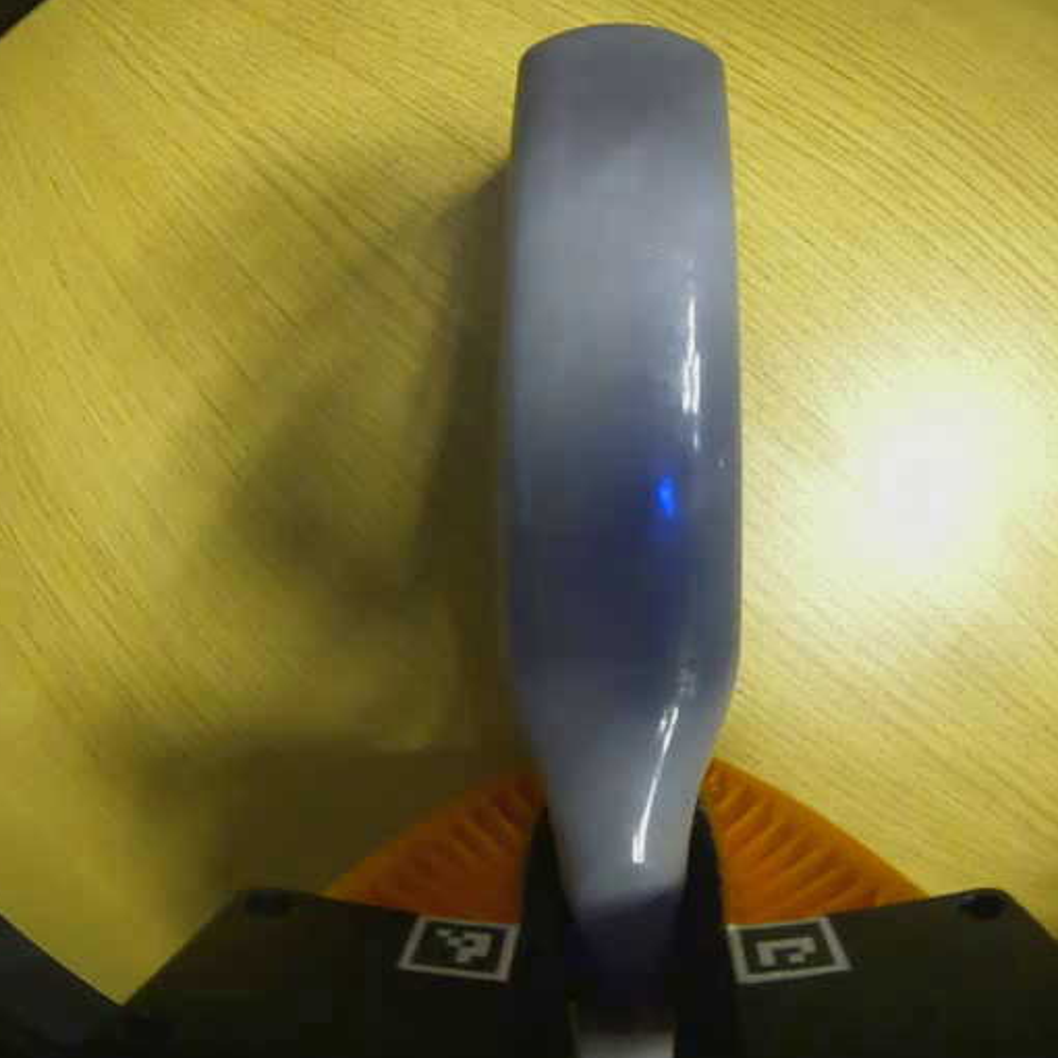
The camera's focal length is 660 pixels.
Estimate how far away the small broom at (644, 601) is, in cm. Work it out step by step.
Actual span ≈ 3.5 cm
Edge pixels: (505, 601), (739, 601)
Span in pixels = 739 - 505 = 234 px
Distance from the camera = focal length * actual span / span in pixels = 660 * 3.5 / 234 = 9.9 cm
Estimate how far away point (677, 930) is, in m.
0.083
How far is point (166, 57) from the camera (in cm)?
14.9
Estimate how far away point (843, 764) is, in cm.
15.2
